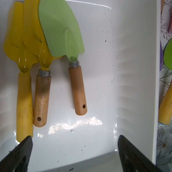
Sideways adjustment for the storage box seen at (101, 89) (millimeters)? right: 54 millimeters
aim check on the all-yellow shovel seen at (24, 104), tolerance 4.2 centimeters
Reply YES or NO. NO
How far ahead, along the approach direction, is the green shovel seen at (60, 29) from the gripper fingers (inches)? 3.9 inches
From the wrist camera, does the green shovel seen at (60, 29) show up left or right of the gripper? left
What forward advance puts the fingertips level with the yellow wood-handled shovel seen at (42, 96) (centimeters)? 5.8 centimeters
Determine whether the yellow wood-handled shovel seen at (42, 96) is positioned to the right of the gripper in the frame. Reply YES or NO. NO
